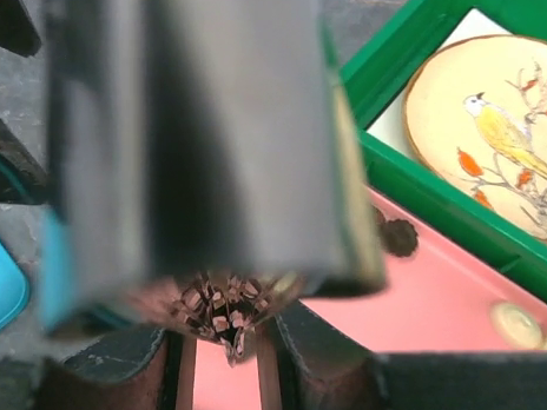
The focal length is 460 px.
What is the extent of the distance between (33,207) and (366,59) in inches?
11.74

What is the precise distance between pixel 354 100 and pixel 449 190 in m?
0.120

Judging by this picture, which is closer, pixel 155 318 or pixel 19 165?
pixel 155 318

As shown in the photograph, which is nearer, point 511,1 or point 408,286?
point 408,286

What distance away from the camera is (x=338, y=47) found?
467 mm

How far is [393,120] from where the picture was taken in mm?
401

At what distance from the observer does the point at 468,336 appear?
13.55 inches

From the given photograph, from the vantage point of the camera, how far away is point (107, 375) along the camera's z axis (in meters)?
0.064

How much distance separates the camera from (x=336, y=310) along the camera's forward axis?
13.62 inches

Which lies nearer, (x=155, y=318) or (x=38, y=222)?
(x=155, y=318)

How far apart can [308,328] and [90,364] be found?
42mm

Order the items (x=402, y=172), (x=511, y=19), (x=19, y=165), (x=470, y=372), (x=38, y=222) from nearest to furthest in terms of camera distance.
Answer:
(x=470, y=372) → (x=19, y=165) → (x=402, y=172) → (x=38, y=222) → (x=511, y=19)

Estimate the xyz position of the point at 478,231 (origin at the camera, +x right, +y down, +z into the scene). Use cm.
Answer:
(14.8, 1.9, 34.8)

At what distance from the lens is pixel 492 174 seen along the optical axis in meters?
0.384

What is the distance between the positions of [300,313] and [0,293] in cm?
31.4

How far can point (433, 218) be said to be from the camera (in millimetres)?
369

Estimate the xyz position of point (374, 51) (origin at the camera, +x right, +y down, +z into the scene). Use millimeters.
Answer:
(81, -125, 384)

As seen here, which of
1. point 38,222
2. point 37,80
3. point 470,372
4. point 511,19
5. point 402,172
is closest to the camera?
point 470,372

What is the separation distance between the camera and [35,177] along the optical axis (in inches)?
6.77

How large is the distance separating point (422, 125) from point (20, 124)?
0.353 m

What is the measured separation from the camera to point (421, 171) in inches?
13.18

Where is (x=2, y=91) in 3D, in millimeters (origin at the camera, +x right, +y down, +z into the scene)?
(-257, -109, 416)

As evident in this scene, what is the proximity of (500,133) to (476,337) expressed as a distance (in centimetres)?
17.1
